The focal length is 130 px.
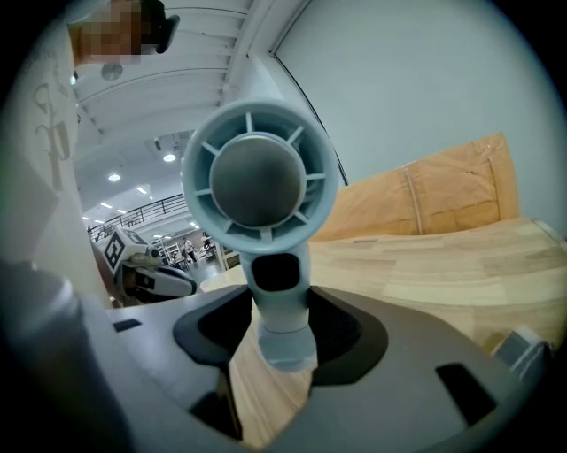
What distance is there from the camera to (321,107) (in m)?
0.782

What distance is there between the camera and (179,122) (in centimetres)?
133.8

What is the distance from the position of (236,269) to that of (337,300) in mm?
882

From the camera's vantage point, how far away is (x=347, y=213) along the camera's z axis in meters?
0.643

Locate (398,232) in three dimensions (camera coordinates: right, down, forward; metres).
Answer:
(0.484, 0.042, 0.459)

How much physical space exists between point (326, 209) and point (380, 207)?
23.35 inches

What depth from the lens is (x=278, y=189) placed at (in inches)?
2.32

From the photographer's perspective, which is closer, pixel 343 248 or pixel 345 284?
pixel 345 284

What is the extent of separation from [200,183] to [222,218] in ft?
0.070

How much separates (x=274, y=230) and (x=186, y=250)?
6.227m

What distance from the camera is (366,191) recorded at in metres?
0.532

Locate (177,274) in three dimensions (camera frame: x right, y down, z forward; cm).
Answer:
(-19.9, 10.0, 20.6)

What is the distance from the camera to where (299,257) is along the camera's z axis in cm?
7.8

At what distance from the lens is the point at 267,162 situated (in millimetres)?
55

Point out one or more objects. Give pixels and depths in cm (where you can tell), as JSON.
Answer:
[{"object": "handheld fan", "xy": [260, 187], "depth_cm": 5.8}, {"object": "counter", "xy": [460, 265]}]

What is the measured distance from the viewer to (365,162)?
0.710 meters

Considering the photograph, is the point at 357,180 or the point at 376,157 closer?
the point at 376,157

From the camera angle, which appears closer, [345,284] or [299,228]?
[299,228]
